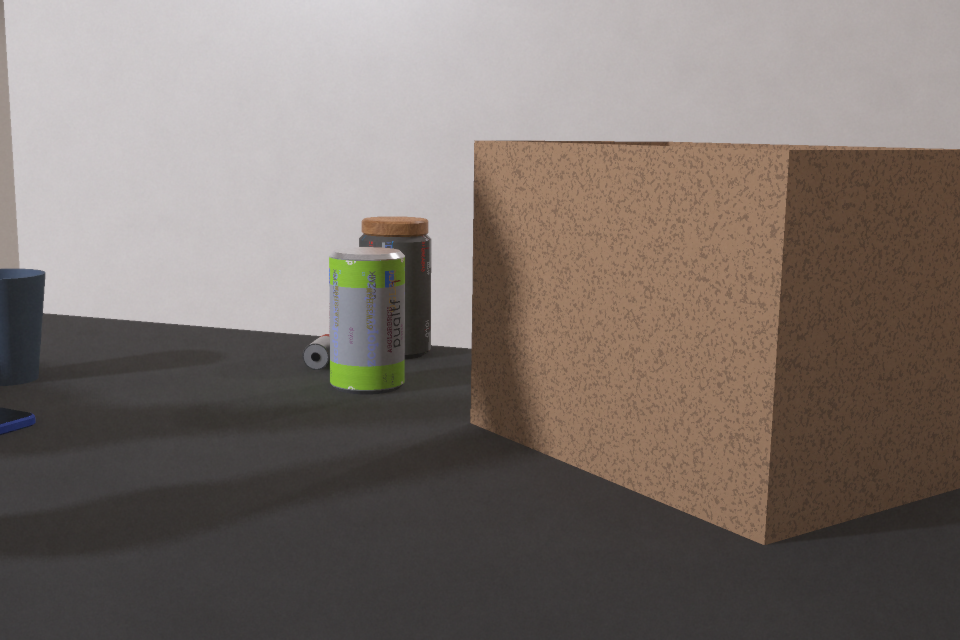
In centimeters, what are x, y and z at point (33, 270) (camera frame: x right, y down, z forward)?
(-40.7, -4.5, 99.0)

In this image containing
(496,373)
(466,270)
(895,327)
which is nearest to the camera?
(895,327)

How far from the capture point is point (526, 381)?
31.03 inches

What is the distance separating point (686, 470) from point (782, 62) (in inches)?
28.85

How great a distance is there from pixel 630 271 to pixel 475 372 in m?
0.20

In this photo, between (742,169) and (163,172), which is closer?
(742,169)

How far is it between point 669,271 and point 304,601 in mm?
289

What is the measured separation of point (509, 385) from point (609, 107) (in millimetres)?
607

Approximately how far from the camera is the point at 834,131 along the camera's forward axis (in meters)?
1.24

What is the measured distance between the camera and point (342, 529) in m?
0.63

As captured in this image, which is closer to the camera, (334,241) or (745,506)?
(745,506)

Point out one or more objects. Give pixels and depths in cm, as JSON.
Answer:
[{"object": "battery", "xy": [318, 353], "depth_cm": 102.9}]

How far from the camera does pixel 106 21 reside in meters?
1.52

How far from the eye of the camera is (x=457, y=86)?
4.497 ft

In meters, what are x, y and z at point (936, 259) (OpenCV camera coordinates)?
(0.278, -0.037, 0.662)

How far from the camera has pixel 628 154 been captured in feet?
2.22

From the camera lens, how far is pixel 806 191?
0.59 meters

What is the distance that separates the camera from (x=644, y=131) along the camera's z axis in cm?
130.4
